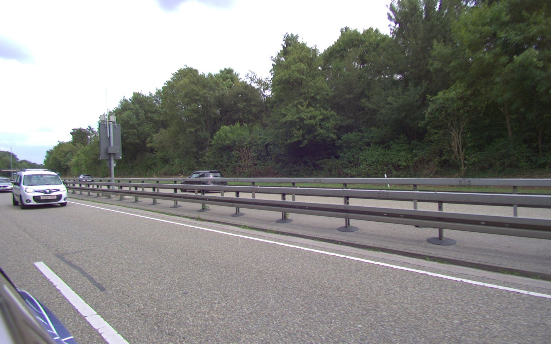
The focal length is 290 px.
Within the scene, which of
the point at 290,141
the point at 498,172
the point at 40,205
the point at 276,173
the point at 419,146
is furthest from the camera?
the point at 276,173

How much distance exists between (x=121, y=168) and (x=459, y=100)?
65.1 m

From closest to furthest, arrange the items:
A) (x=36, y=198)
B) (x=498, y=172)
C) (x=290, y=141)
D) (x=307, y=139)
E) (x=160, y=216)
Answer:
(x=160, y=216), (x=36, y=198), (x=498, y=172), (x=307, y=139), (x=290, y=141)

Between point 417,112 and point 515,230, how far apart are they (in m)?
18.7

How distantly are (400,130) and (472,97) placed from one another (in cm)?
644

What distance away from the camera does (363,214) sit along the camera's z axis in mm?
6333

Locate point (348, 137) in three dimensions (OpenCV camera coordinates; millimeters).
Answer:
(6754, -2829, 24970)

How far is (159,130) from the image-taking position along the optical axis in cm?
5981

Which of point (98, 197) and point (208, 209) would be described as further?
point (98, 197)

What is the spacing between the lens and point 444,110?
19938 millimetres

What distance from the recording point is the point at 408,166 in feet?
76.2

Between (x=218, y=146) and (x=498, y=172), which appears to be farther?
(x=218, y=146)

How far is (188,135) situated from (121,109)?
20834 mm

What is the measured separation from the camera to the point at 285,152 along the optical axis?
29.7m

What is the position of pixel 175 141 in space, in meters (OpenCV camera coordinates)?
(-15.83, -4.80, 47.20)

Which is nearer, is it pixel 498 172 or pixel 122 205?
pixel 122 205

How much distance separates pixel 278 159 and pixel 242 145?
5.28 m

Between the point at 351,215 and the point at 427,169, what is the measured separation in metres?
18.5

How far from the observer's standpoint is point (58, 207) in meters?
14.9

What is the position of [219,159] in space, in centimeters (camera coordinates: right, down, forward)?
(-680, -150, 3777)

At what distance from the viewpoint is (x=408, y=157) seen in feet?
71.1

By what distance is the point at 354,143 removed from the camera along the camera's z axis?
2489cm

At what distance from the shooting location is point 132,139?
169ft
